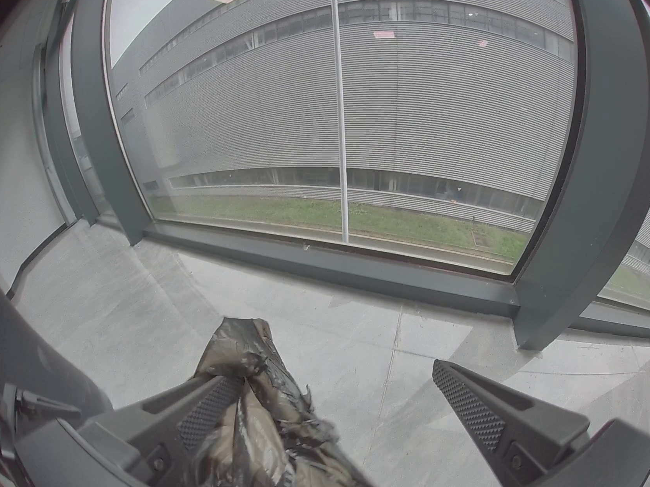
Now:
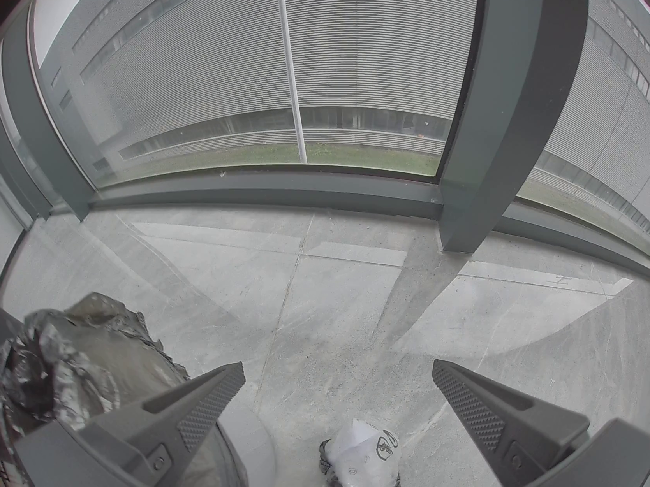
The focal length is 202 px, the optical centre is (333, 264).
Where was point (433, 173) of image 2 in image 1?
[508, 272]
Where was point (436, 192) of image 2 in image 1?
[512, 292]
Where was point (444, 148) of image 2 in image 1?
[524, 253]
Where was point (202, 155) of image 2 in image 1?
[284, 223]
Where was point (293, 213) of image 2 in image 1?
[382, 302]
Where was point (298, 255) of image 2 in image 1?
[392, 350]
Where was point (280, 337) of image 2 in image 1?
[379, 435]
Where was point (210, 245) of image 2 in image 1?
[294, 323]
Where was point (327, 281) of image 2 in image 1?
[422, 380]
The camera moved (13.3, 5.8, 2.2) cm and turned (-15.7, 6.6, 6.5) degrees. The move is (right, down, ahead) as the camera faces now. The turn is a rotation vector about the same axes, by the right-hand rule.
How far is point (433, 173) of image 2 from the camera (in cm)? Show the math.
In image 1: (508, 272)
Lens distortion: too large to triangulate
Depth by eye ≈ 35.6 cm
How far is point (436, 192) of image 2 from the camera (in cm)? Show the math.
In image 1: (512, 292)
Lens distortion: too large to triangulate
Depth by eye ≈ 34.7 cm
